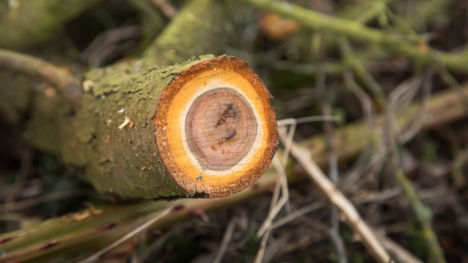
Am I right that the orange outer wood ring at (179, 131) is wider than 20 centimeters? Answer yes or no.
no

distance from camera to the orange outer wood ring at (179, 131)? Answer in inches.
The range from the camera to the orange outer wood ring at (179, 131) is 14.2 inches.

